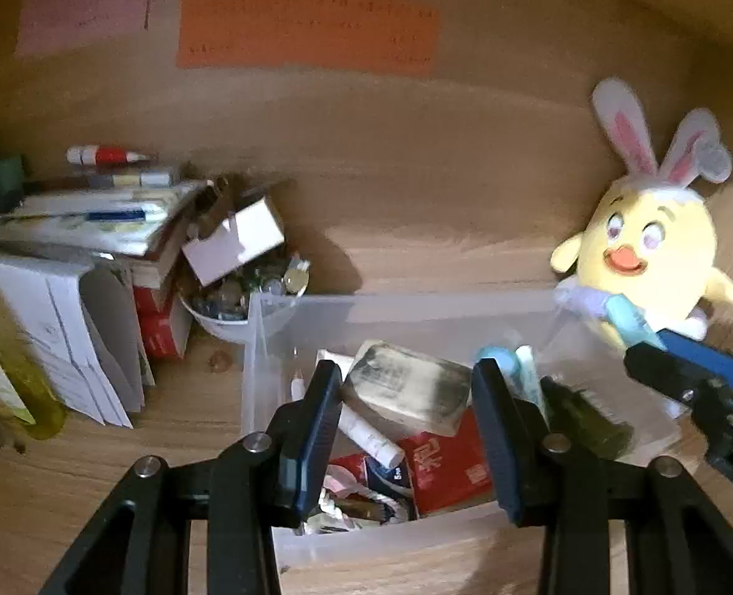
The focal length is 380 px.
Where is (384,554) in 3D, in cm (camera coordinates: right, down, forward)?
(0.6, 14.9, 18.4)

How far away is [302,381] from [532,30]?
34.9cm

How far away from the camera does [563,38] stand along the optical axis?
0.833ft

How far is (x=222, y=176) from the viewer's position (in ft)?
0.889

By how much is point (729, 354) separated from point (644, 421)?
0.339 feet

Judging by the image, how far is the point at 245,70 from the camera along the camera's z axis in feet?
0.815

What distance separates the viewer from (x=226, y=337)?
0.915ft

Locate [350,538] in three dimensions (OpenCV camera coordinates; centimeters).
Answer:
(-0.9, 9.9, 13.5)

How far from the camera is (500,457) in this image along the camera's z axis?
8.3 cm

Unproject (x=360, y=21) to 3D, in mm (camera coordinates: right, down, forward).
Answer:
(-10, -210, 238)

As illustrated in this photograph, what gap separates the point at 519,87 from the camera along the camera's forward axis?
0.284 meters

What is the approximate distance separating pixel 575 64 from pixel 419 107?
0.536ft

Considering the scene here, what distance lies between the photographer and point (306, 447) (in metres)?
0.084

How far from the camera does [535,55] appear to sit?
0.266 m

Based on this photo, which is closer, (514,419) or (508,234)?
(514,419)

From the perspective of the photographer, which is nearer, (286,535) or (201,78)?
(286,535)

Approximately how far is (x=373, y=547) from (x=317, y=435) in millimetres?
119

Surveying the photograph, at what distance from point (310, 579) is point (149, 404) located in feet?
0.562

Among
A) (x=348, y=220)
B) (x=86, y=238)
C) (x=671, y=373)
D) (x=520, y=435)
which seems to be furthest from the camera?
(x=348, y=220)

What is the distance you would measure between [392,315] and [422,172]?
0.462ft

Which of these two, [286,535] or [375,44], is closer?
[286,535]

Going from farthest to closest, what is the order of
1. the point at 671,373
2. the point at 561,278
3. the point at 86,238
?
the point at 561,278
the point at 86,238
the point at 671,373

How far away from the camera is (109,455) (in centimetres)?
21.1
